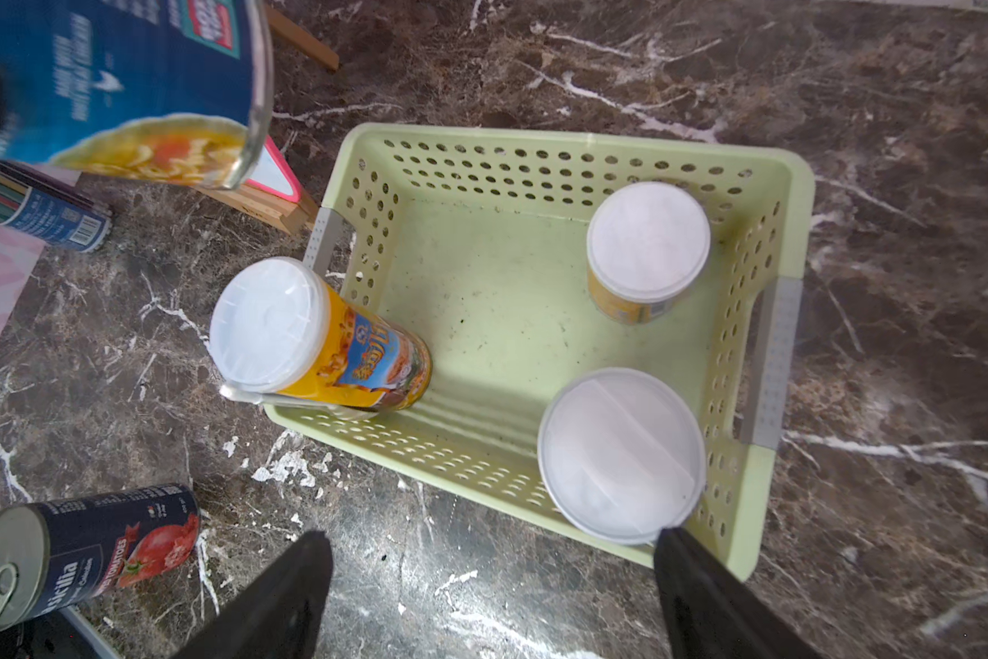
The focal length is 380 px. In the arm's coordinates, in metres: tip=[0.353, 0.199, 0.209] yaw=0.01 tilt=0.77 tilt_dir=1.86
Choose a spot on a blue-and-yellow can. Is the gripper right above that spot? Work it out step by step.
Blue-and-yellow can: pixel (127, 76)
Going straight down, the gripper lands at: (548, 494)
Error right in the picture ≈ -0.097 m
Error up in the picture ≈ 0.119 m
Picture right, in the arm's axes = (cos(yaw), sin(yaw)) = (cos(0.01), sin(0.01)) = (1.000, 0.010)
Picture up, in the arm's axes = (-sin(yaw), cos(yaw)) = (-0.010, 1.000)
Move = error right × picture right + error up × picture up = -0.097 × (1.000, 0.010) + 0.119 × (-0.010, 1.000) = (-0.098, 0.118) m
New position = tip + move = (0.353, 0.199) + (-0.098, 0.118) = (0.255, 0.317) m
Distance to move = √((-0.098)² + 0.118²) = 0.153 m
Lined up (within 0.02 m)? 0.153 ≥ 0.02, so no
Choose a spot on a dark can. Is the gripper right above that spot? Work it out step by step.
Dark can: pixel (82, 549)
Going straight down, the gripper lands at: (548, 494)
Error right in the picture ≈ -0.331 m
Error up in the picture ≈ -0.044 m
Picture right, in the arm's axes = (cos(yaw), sin(yaw)) = (cos(0.01), sin(0.01)) = (1.000, 0.010)
Picture up, in the arm's axes = (-sin(yaw), cos(yaw)) = (-0.010, 1.000)
Move = error right × picture right + error up × picture up = -0.331 × (1.000, 0.010) + (-0.044) × (-0.010, 1.000) = (-0.331, -0.047) m
New position = tip + move = (0.353, 0.199) + (-0.331, -0.047) = (0.022, 0.152) m
Distance to move = √((-0.331)² + (-0.047)²) = 0.334 m
Lined up (within 0.02 m)? 0.334 ≥ 0.02, so no
